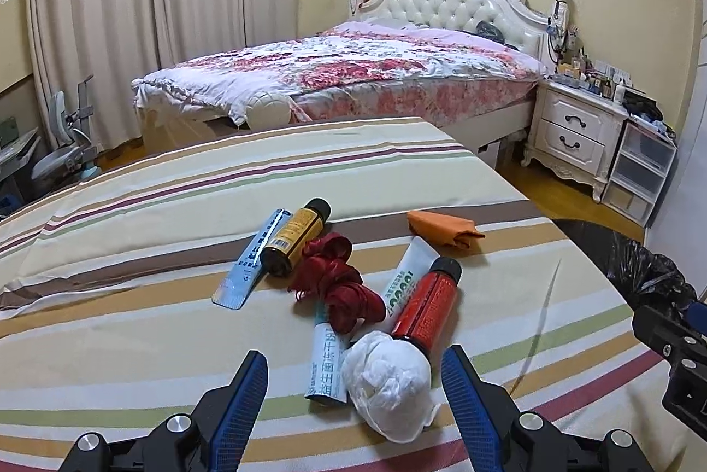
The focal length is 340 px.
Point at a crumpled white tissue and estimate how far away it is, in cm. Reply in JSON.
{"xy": [387, 391], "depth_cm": 12.2}
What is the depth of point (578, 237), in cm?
39.0
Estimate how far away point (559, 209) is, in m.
1.44
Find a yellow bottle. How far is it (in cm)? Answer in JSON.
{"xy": [294, 236], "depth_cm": 21.6}
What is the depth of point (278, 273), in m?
0.21
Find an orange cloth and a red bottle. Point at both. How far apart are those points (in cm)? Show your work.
Orange cloth: at (445, 229), depth ≈ 22.2 cm
Red bottle: at (429, 303), depth ≈ 17.1 cm
Gap across the image ≈ 5.1 cm
Depth gap = 22.2 − 17.1 = 5.1 cm
Total distance = √(gap across the image² + depth gap²) = √(5.1² + 5.1²) = 7.2 cm
